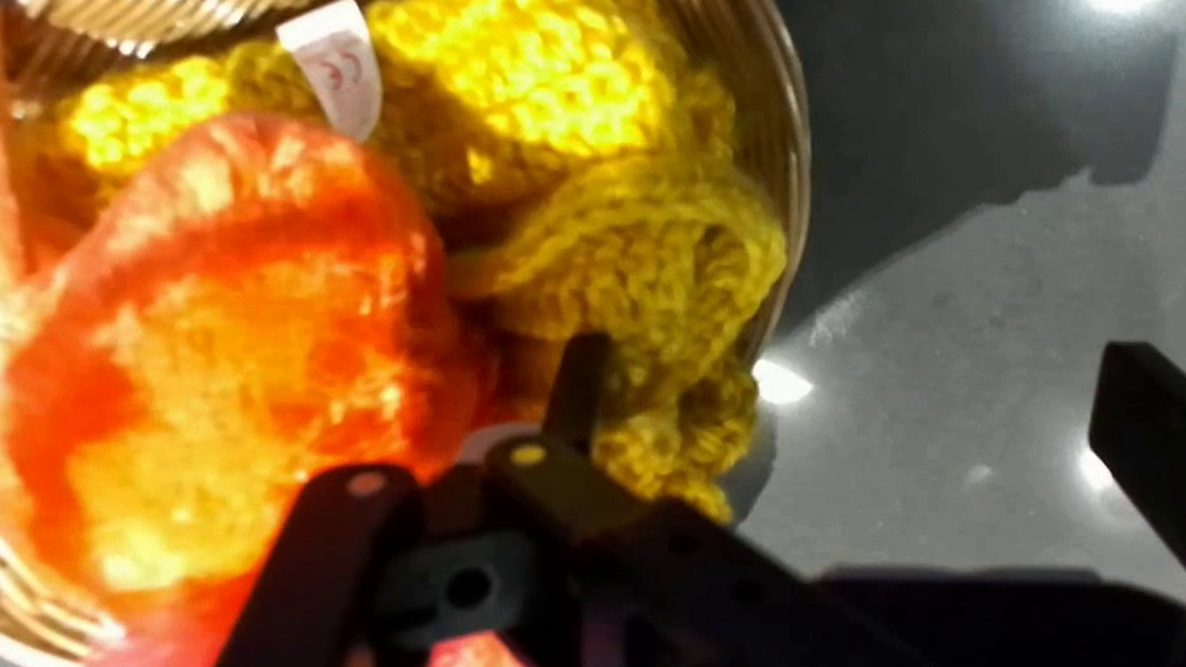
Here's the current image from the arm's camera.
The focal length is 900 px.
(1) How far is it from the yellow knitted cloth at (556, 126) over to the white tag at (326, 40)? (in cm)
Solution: Around 4.5 centimeters, point to point.
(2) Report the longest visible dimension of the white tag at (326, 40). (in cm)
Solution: Best guess, 2.2 centimeters.
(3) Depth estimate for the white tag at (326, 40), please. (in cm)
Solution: The depth is 16.7 centimeters.
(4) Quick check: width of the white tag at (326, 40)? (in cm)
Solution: It measures about 1.3 centimeters.
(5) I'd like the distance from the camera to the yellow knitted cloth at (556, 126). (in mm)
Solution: I'd say 167 millimeters.
